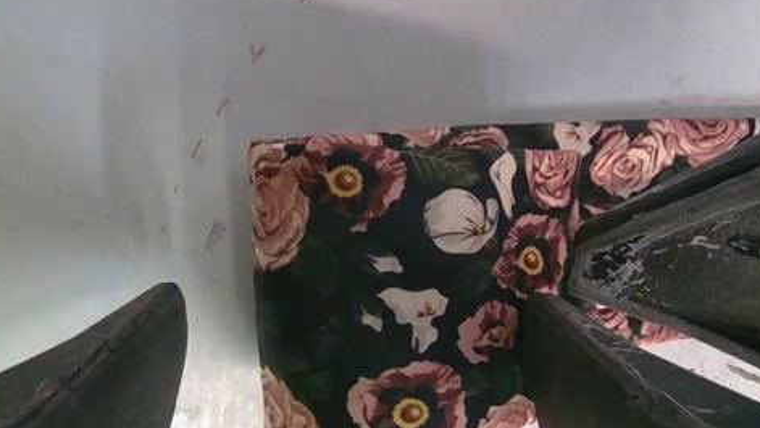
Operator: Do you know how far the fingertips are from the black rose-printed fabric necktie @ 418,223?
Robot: About 2.7 centimeters straight-line.
